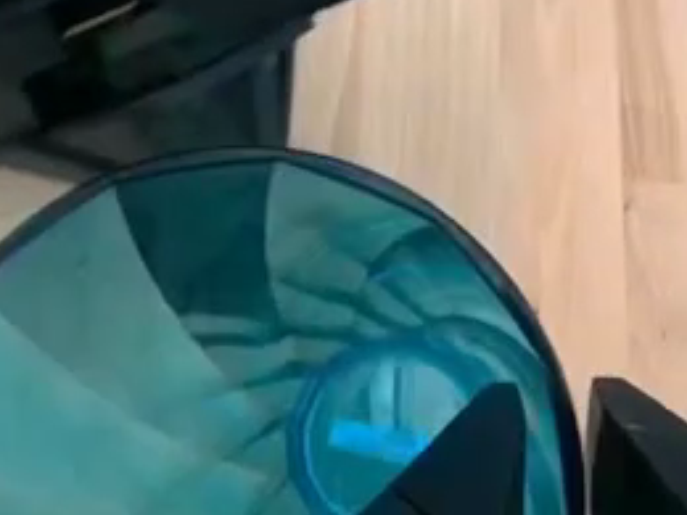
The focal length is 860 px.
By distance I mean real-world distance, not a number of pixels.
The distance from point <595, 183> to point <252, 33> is 31.9 centimeters.
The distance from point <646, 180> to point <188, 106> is 31.8 centimeters.
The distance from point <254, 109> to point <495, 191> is 24.9 centimeters.
